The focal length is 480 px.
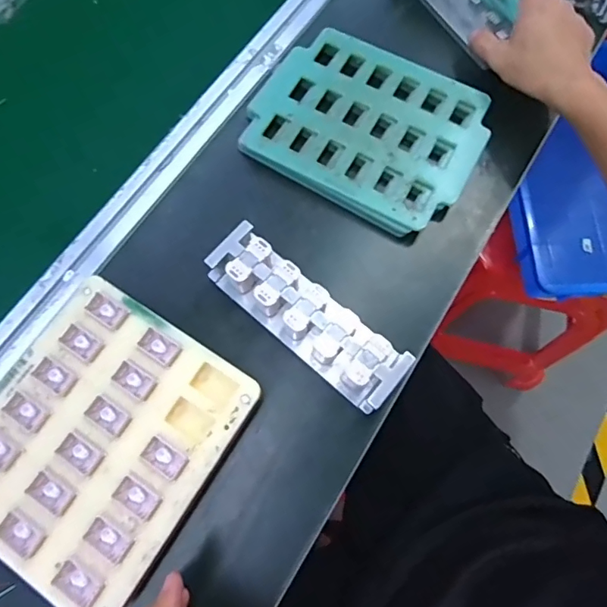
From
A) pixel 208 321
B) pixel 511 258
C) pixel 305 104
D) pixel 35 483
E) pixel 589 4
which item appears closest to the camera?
pixel 35 483

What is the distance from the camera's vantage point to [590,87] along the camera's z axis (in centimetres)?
41.4

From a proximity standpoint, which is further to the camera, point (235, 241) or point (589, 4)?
point (589, 4)

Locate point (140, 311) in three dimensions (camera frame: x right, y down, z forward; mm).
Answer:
(-136, 6, 394)

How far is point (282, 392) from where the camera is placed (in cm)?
43.7

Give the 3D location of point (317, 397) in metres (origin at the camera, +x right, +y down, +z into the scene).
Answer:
(0.012, 0.083, 0.435)

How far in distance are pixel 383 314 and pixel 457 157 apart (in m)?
0.180

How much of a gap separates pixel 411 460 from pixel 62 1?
27.50 inches

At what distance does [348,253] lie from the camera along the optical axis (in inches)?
18.34

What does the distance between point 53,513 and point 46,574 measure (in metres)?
0.038

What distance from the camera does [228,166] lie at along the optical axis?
0.490m

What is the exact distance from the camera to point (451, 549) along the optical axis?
42.3cm

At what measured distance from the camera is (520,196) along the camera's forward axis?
689 mm

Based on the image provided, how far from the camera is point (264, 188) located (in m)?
0.483

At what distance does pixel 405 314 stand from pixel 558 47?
0.939 ft

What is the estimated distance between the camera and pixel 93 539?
1.138 ft

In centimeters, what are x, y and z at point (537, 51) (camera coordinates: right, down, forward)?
(22.1, -23.9, 44.5)

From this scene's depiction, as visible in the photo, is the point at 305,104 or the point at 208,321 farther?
the point at 305,104

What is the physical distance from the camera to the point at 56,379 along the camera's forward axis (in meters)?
0.377

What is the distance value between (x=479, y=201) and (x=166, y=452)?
377 millimetres

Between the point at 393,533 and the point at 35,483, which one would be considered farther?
the point at 393,533

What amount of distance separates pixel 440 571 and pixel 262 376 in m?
0.215

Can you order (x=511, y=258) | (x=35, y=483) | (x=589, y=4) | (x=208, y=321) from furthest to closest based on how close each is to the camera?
1. (x=511, y=258)
2. (x=589, y=4)
3. (x=208, y=321)
4. (x=35, y=483)
